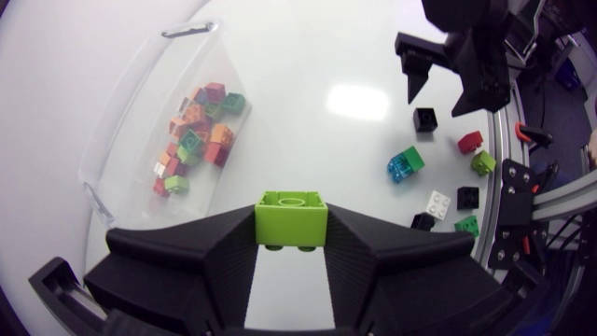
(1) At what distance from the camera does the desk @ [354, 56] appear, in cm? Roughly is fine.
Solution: Along the camera's viewing axis, the desk @ [354, 56] is 35cm out.
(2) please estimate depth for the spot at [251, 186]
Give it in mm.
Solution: In this image, the depth of the spot at [251, 186] is roughly 318mm.
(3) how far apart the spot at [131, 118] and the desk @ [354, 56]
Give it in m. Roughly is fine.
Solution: The actual distance between the spot at [131, 118] and the desk @ [354, 56] is close to 0.42m.
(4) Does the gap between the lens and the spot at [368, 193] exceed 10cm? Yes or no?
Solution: yes
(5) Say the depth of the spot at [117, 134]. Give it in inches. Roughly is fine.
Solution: The spot at [117, 134] sits 10in from the camera.
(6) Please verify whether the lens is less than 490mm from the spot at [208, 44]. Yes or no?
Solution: yes
